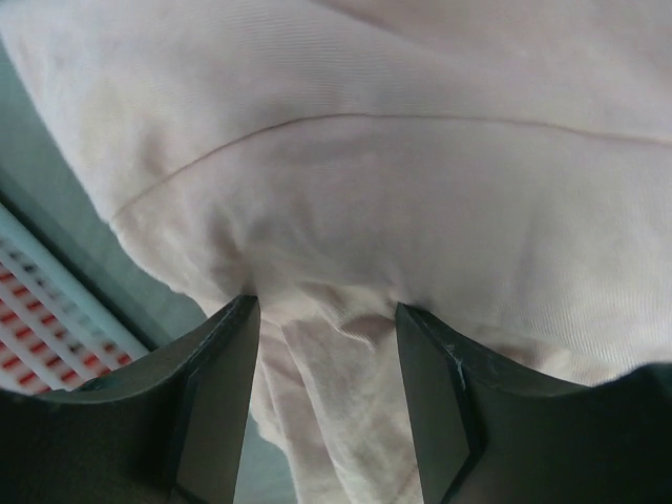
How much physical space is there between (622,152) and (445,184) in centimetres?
4.2

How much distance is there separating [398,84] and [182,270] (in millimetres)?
102

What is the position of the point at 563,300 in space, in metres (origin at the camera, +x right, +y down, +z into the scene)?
(0.063, 0.013, 0.115)

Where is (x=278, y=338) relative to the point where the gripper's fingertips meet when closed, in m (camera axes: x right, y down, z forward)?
(-0.020, 0.015, 0.013)

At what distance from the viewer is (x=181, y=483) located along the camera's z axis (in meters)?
0.07

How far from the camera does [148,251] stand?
0.526 ft

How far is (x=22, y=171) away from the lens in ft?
0.75

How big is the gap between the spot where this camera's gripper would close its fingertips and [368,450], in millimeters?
62

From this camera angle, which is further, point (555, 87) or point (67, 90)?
point (67, 90)

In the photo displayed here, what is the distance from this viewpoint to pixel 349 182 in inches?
4.94

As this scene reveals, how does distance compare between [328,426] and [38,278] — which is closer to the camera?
[328,426]

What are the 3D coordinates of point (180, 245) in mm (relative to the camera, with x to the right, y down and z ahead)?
(-58, -3, 152)

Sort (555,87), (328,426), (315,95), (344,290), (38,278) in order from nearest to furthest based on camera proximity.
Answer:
(555,87) < (315,95) < (344,290) < (328,426) < (38,278)

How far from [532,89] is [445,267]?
5.3 centimetres

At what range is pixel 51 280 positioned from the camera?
23.5 centimetres

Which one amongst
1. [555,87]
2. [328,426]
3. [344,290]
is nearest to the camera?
[555,87]

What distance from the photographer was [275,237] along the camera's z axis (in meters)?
0.14

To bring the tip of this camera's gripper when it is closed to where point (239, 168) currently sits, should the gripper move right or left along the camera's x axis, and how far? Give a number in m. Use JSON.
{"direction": "left", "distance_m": 0.028}

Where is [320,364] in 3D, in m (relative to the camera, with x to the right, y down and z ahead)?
(-0.006, 0.041, 0.153)

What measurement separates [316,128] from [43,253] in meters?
0.21

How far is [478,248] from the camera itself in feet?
0.39

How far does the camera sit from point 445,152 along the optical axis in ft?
0.37

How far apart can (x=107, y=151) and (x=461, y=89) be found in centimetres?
13.0

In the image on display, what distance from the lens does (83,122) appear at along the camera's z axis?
0.516ft

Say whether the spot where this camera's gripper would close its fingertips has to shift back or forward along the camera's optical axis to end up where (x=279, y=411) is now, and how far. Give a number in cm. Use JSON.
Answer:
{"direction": "forward", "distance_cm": 2.5}

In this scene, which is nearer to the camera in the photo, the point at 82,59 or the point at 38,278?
the point at 82,59

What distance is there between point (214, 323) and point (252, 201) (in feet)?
0.14
